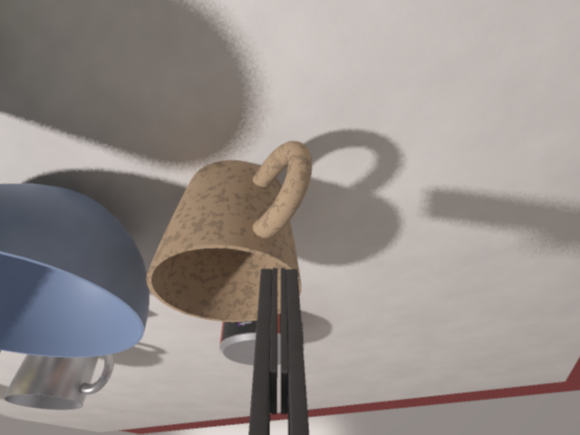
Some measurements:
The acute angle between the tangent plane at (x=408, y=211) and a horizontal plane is 0°.
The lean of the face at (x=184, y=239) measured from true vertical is 4°.
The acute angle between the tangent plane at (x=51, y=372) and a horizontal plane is 88°.
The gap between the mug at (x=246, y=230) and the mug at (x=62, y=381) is 9.4in.
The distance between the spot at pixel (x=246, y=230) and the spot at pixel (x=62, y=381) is 12.6in.
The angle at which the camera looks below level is 42°.
